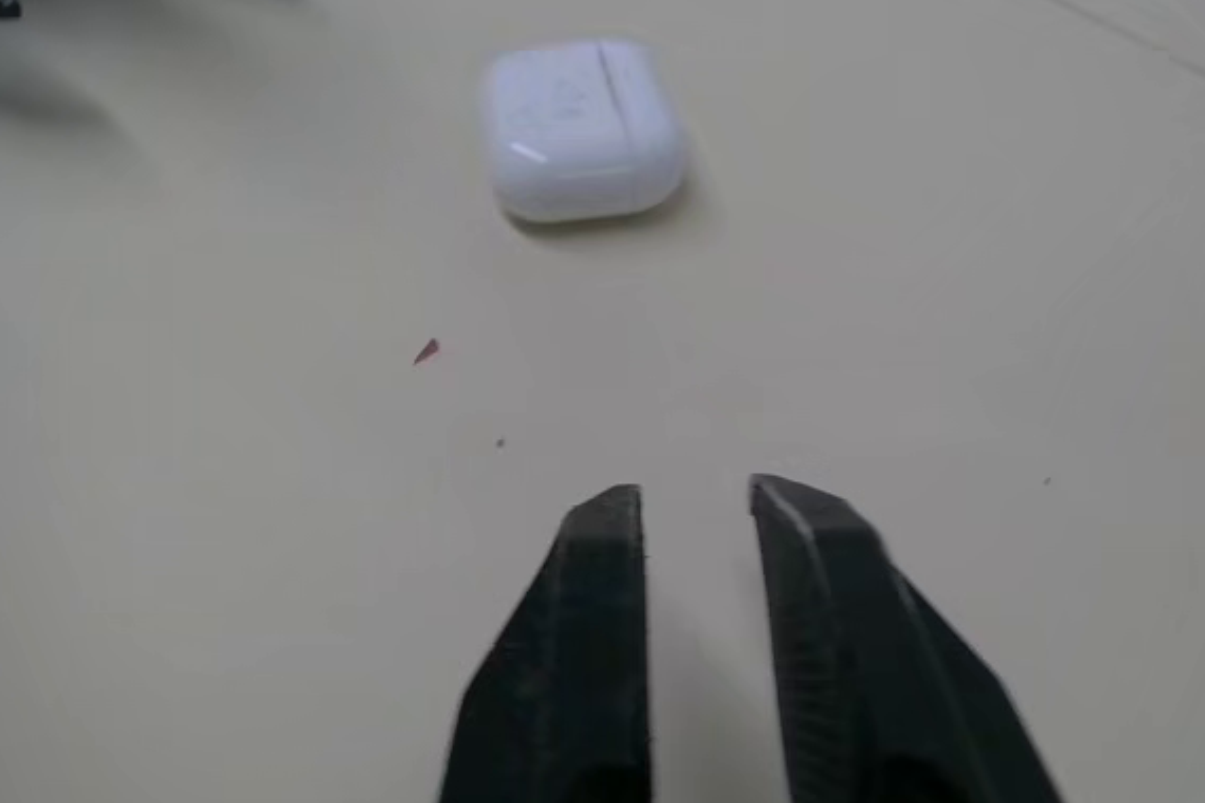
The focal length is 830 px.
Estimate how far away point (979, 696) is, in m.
0.065
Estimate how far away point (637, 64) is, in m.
0.192
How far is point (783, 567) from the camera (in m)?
0.083
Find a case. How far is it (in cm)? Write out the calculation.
Location: (582, 127)
Opposite edges: (487, 142), (680, 119)
Size in pixels = √((680 - 487)² + (142 - 119)²) = 194 px
Actual size ≈ 4.3 cm
Depth = focal length × actual size / size in pixels = 830 × 4.3 / 194 = 18.4 cm
